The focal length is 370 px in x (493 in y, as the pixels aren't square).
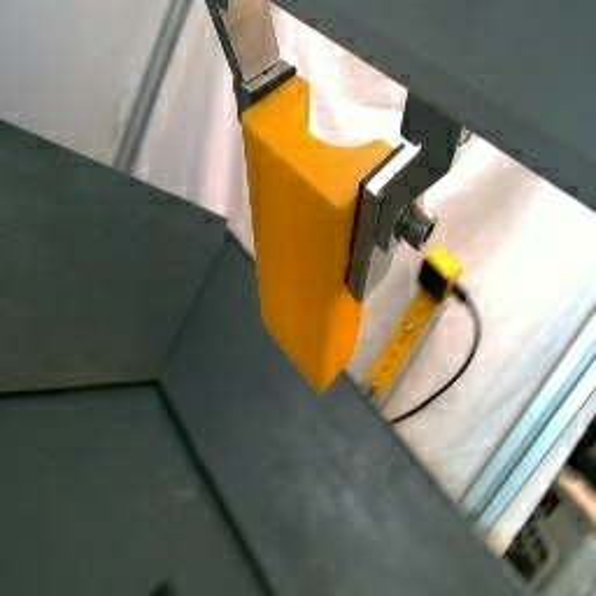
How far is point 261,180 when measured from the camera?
0.13 metres

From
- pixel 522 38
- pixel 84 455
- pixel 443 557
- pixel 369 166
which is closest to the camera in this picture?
pixel 522 38

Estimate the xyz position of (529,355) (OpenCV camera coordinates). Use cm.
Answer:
(31.1, 5.3, 47.1)

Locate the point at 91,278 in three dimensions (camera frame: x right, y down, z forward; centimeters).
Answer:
(-23.6, -2.0, 43.0)

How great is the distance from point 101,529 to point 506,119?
38.3 cm

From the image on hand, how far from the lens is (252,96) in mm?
128

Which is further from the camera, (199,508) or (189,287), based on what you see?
(189,287)

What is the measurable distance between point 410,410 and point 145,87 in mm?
825

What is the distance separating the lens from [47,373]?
385mm

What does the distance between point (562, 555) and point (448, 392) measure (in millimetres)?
743

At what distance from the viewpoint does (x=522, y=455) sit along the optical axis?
0.44 meters

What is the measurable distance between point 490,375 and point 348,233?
46.5cm

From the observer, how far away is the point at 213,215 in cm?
60.5

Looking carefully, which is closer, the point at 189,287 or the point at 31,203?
the point at 31,203

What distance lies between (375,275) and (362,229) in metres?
0.02

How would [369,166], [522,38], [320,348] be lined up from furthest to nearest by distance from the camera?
[320,348]
[369,166]
[522,38]

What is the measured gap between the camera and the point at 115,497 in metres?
0.36

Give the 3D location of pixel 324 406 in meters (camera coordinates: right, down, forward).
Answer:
(0.044, 0.104, 0.478)

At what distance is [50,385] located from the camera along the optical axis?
0.39 metres

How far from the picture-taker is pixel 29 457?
1.093 feet

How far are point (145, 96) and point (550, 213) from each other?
86.6 centimetres

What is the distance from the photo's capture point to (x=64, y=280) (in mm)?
404
